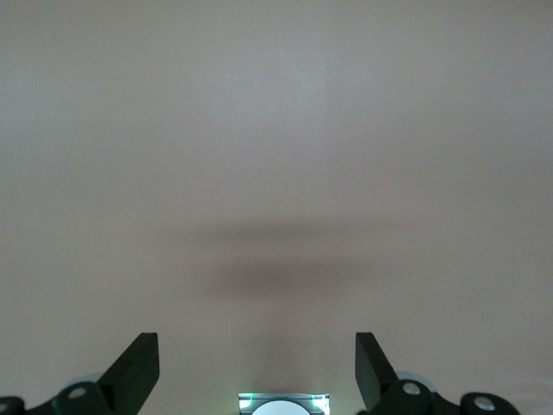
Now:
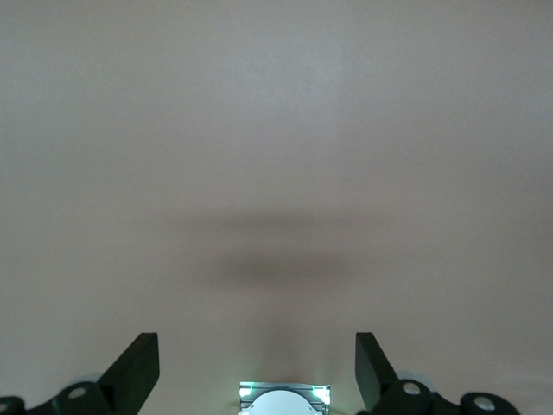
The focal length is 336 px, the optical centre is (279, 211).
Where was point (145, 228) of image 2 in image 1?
[140, 242]
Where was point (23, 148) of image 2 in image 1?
[19, 168]
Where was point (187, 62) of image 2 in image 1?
[175, 79]
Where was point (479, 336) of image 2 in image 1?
[476, 340]
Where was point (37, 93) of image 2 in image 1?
[32, 115]
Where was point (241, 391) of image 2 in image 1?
[240, 402]
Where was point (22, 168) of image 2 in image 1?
[19, 187]
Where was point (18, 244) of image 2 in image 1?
[16, 262]
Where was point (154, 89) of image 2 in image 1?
[144, 106]
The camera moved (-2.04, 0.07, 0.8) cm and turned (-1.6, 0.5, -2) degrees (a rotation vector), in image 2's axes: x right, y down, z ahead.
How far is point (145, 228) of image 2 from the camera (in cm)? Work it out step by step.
In image 1: (140, 242)
Lens distortion: small
Corrected for the turn = (140, 242) rotated by (1.6, -0.5, 2) degrees = (136, 228)
Shift in x = 136 - 145 = -9 px, too small to triangulate
Estimated depth: about 64.6 cm
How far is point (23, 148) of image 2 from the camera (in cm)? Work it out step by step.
In image 1: (19, 168)
Lens distortion: small
Corrected for the turn = (19, 168) rotated by (1.6, -0.5, 2) degrees = (15, 149)
Shift in x = 15 - 23 = -8 px, too small to triangulate
Estimated depth: about 61.5 cm
